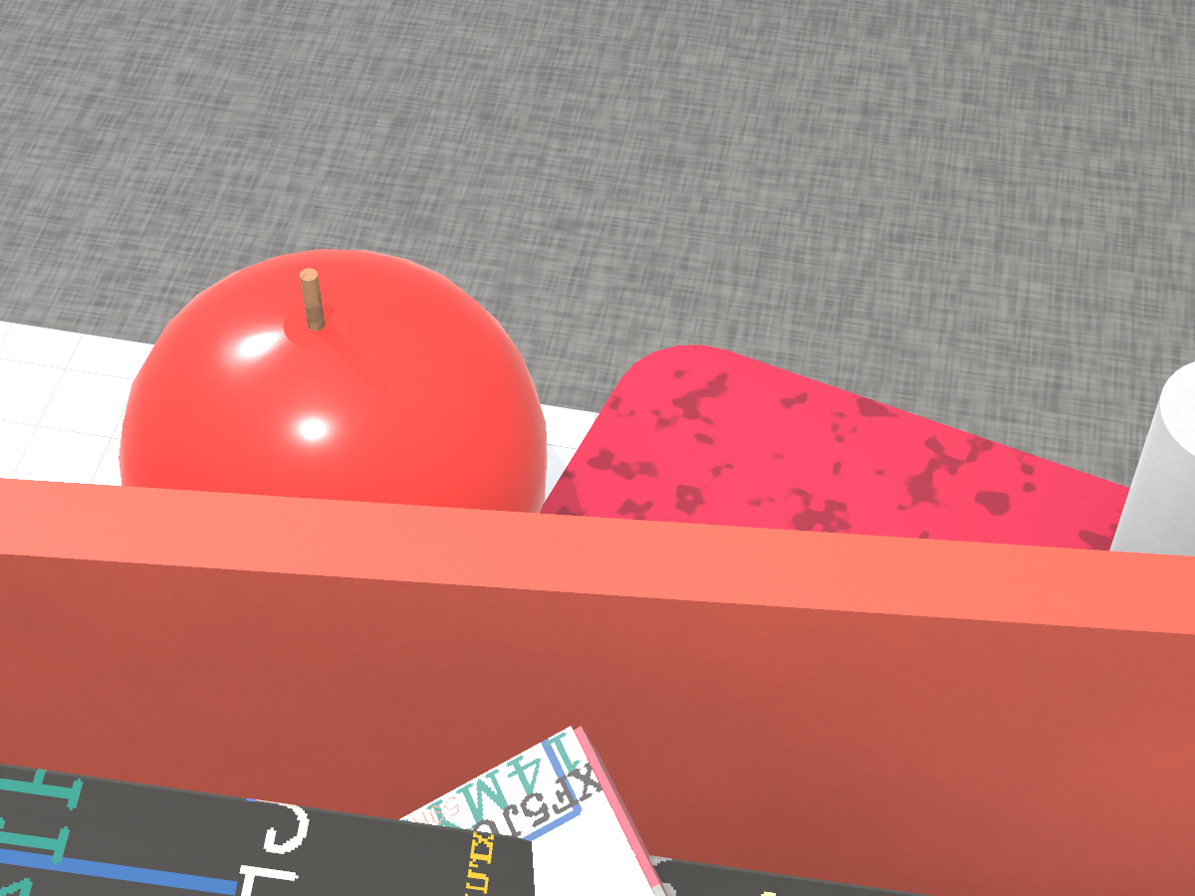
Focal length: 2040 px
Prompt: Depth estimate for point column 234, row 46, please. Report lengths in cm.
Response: 178.1cm.

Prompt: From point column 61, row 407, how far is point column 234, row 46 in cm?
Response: 147.8cm.

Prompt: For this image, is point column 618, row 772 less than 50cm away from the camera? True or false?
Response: True.

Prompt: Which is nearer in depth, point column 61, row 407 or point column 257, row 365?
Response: Point column 257, row 365.

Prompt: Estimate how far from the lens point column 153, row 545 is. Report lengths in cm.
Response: 24.8cm.

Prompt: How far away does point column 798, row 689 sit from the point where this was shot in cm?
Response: 25.6cm.

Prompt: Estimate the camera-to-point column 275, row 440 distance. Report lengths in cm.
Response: 28.3cm.

